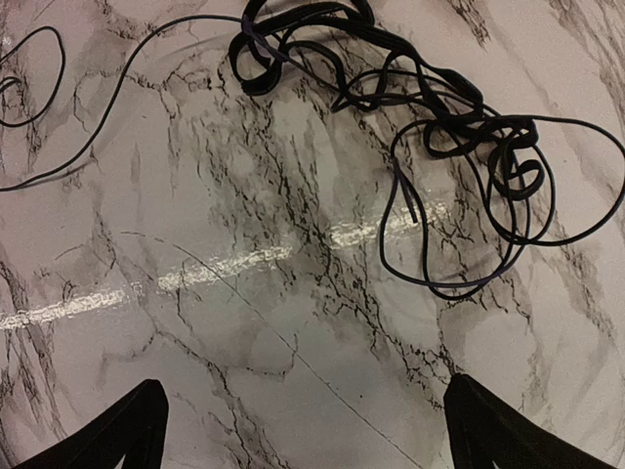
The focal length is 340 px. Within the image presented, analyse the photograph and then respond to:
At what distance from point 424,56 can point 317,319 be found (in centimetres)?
14.0

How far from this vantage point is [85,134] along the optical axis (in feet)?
0.496

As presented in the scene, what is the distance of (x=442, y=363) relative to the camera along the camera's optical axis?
0.473ft

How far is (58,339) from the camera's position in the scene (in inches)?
5.80

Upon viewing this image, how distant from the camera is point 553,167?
0.481ft

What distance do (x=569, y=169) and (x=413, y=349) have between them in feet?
0.436

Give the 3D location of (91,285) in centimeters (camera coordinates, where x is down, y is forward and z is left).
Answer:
(2.8, 14.8, 11.0)

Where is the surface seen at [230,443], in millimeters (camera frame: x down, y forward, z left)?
(106, 144, 37)

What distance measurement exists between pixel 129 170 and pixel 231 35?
86mm

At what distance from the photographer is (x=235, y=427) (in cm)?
14.5

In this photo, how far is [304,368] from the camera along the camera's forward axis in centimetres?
14.5

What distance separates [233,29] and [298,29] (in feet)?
0.111

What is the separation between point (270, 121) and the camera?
14.9cm

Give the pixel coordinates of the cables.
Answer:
[439, 117]

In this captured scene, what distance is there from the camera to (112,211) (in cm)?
14.9
